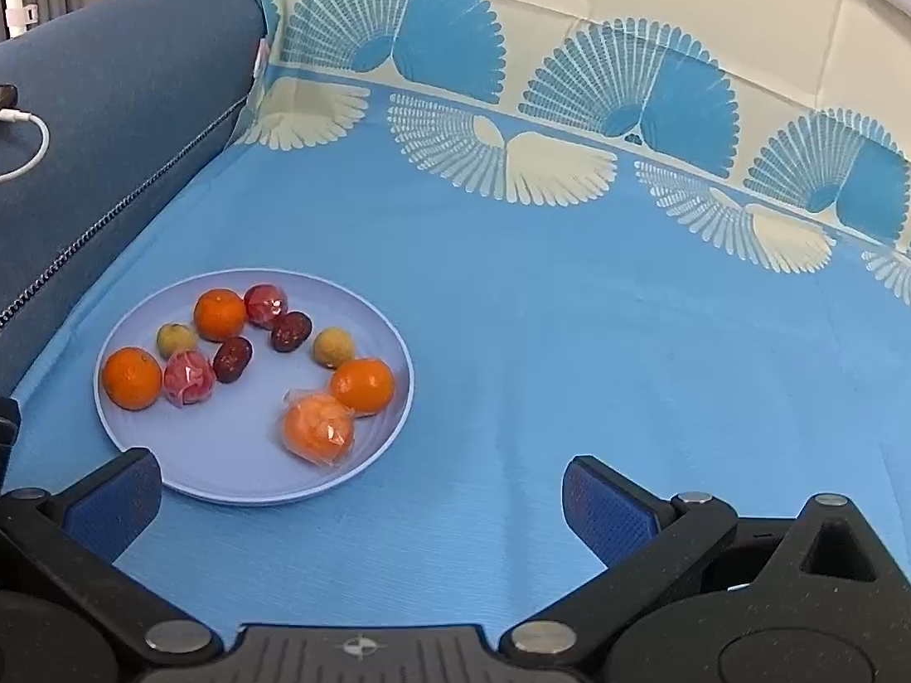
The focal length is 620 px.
Input: Suppose the image is mirrored so that its left and right trade places. Is the wrapped orange at x=317, y=426 then on the left or right side?
Output: right
Input: If you counted objects on each side of the photo's vertical midline, which side's count, left or right, would include the wrapped orange at x=317, y=426?
Output: left
